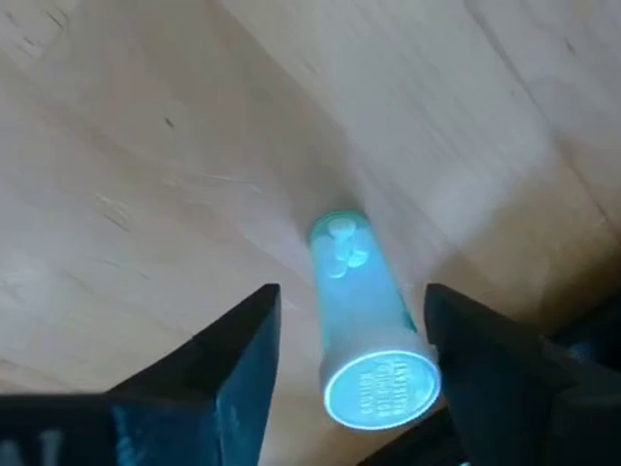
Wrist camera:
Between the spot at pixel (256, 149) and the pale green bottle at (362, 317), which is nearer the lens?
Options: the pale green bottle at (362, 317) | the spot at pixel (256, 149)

the pale green bottle at (362, 317)

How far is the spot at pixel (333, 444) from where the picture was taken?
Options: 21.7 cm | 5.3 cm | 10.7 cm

21.7 cm

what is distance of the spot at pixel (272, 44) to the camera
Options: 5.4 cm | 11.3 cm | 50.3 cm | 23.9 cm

11.3 cm

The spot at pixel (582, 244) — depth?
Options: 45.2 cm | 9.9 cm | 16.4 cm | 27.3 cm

16.4 cm

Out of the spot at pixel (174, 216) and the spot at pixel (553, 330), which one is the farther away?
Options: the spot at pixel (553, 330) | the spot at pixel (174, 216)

the spot at pixel (553, 330)

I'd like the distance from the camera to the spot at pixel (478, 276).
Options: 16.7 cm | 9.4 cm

16.7 cm

